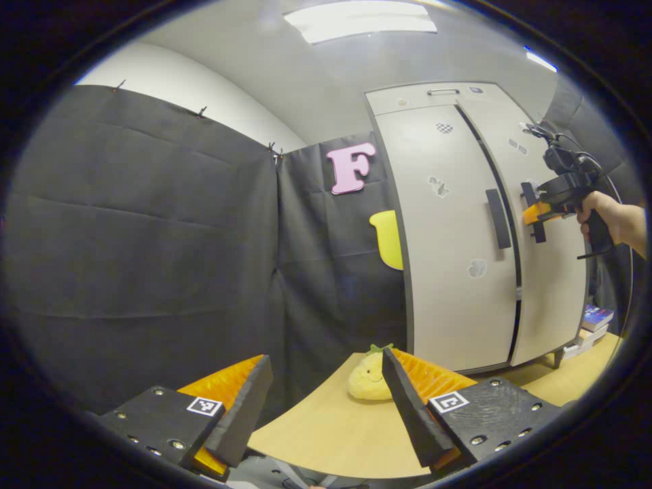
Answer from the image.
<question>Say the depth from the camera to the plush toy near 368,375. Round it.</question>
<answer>54 cm</answer>
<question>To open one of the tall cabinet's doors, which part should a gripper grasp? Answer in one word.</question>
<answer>Handle</answer>
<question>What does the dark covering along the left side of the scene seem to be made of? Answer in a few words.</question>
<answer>Black fabric</answer>
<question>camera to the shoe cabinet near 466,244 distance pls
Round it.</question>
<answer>43 cm</answer>
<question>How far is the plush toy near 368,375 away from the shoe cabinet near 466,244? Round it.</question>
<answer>51 cm</answer>
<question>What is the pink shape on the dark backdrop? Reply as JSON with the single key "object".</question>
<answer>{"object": "letter F"}</answer>
